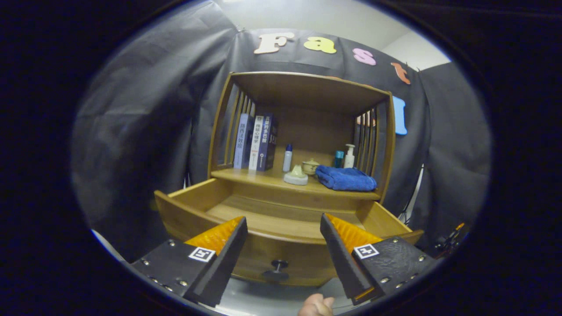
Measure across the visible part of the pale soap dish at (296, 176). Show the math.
Physical span ≈ 6.5 cm
Edge pixels: (287, 172), (308, 177)
Span in the image = √((308 - 287)² + (177 - 172)²) = 22 px
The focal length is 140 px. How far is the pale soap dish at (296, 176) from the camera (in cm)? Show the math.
Distance from the camera = focal length · physical span / span in the image = 140 · 6.5 / 22 = 41.4 cm
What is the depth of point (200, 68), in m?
0.51
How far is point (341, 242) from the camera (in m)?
0.09
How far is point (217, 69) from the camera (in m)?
0.63
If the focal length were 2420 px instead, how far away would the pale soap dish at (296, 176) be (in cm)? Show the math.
Distance from the camera = focal length · physical span / span in the image = 2420 · 6.5 / 22 = 715.0 cm
